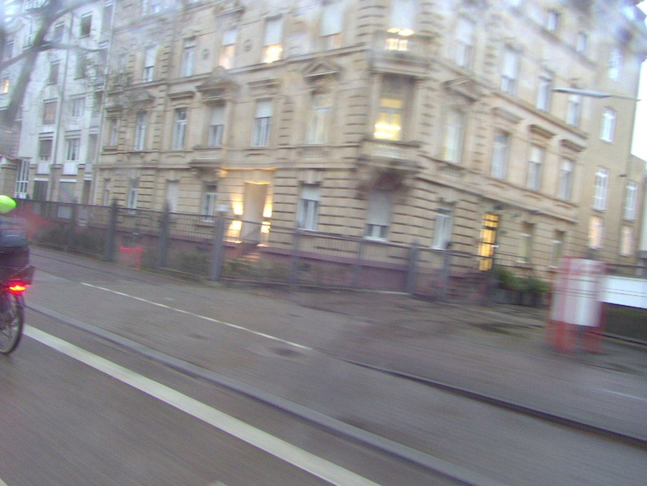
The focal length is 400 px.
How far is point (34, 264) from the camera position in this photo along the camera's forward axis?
4515mm

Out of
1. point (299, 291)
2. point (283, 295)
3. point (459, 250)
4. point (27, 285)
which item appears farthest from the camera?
point (459, 250)

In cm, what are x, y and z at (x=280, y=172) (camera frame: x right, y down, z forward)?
(-191, -302, 1791)

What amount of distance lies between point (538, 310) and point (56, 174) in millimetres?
31268

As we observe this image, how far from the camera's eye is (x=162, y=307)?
315 inches

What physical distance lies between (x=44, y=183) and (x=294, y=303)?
92.9 feet

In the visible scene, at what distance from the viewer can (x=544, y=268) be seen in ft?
69.9

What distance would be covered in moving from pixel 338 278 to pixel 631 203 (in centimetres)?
2312

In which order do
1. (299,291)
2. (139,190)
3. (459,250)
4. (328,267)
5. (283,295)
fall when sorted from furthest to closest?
(139,190) → (459,250) → (328,267) → (299,291) → (283,295)

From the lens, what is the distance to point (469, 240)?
1777 cm

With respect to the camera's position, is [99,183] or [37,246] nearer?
[37,246]

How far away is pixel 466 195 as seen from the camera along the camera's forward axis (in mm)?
17614

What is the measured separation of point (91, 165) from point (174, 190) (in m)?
8.33

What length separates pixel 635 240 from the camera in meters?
26.5

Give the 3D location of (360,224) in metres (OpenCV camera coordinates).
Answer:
(1.49, -0.72, 16.00)

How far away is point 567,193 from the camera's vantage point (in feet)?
73.8

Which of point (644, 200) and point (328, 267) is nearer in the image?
point (328, 267)

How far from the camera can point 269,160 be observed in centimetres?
1860

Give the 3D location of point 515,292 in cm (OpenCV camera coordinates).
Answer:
(821, 204, 1708)

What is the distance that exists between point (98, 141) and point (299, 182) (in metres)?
16.7

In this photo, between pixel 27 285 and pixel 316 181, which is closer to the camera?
pixel 27 285

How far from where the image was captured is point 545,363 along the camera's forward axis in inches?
260

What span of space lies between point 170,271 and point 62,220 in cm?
724
